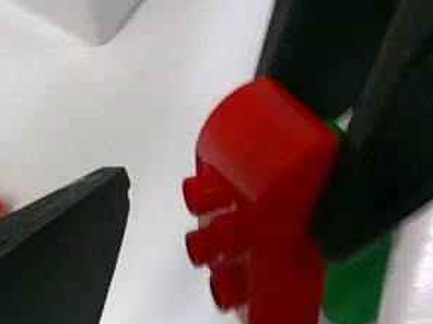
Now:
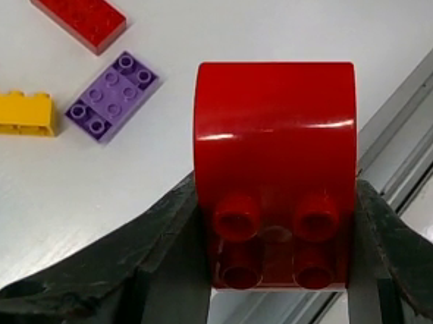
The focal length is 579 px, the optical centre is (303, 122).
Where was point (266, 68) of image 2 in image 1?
moved
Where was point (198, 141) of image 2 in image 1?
moved
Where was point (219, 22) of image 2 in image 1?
[114, 164]
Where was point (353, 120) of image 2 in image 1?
moved
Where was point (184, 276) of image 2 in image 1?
on the gripper
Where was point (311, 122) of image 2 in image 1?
moved
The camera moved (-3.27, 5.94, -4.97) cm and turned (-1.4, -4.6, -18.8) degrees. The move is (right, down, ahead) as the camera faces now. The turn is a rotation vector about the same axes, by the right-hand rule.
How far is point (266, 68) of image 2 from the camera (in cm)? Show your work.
In image 1: it moved, so can't triangulate
Depth ≈ 11.7 cm
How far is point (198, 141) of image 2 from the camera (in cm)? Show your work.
In image 1: it moved, so can't triangulate
Depth ≈ 11.2 cm
